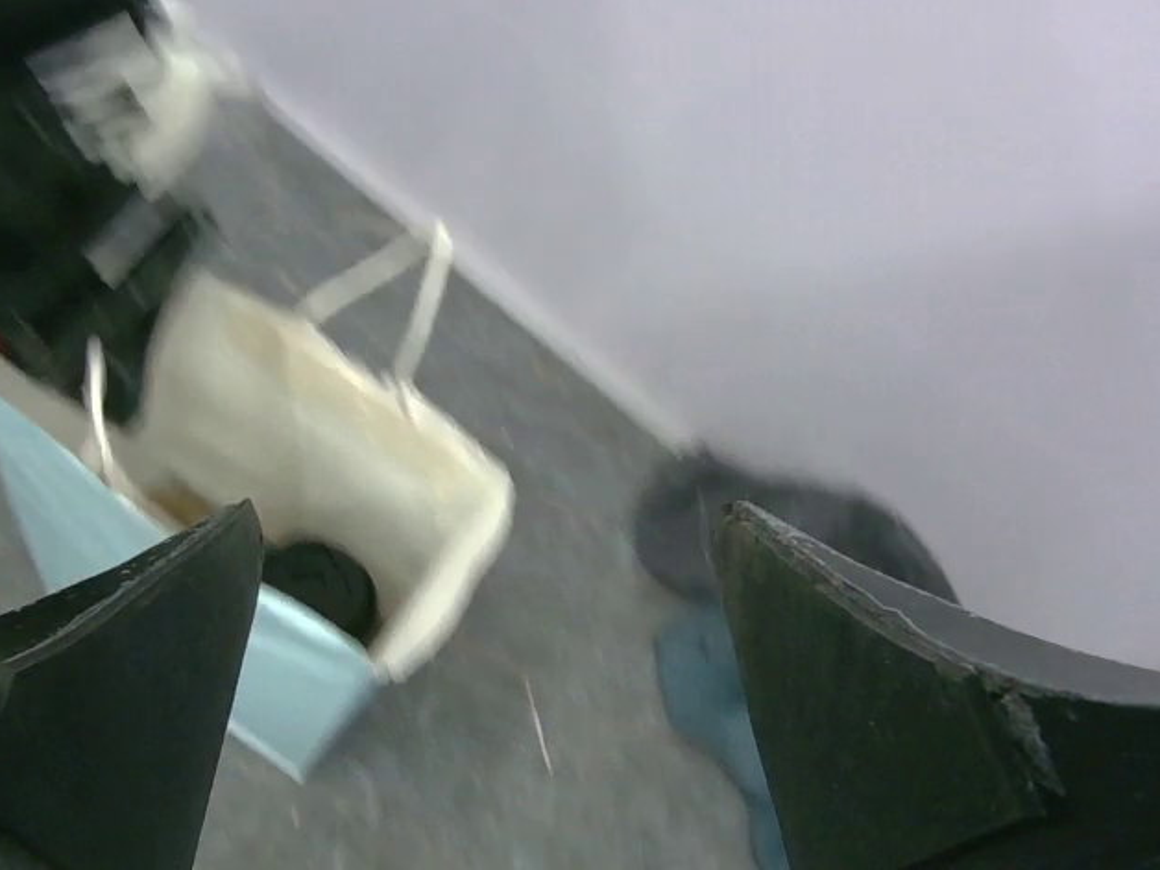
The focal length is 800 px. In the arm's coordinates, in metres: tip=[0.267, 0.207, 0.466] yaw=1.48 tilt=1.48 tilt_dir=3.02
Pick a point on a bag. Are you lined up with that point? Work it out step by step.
Bag: pixel (272, 427)
Spot straight below the gripper: (264, 832)
Error right in the picture ≈ -0.041 m
Error up in the picture ≈ 0.196 m
Picture right, in the arm's axes = (cos(yaw), sin(yaw)) = (cos(1.48), sin(1.48)) = (0.091, 0.996)
Picture up, in the arm's axes = (-sin(yaw), cos(yaw)) = (-0.996, 0.091)
Move = error right · picture right + error up · picture up = -0.041 · (0.091, 0.996) + 0.196 · (-0.996, 0.091) = (-0.199, -0.023) m
Goal = tip + move = (0.267, 0.207) + (-0.199, -0.023) = (0.068, 0.184) m
Distance to move = √((-0.199)² + (-0.023)²) = 0.200 m
Lined up (within 0.02 m)? 0.200 ≥ 0.02, so no
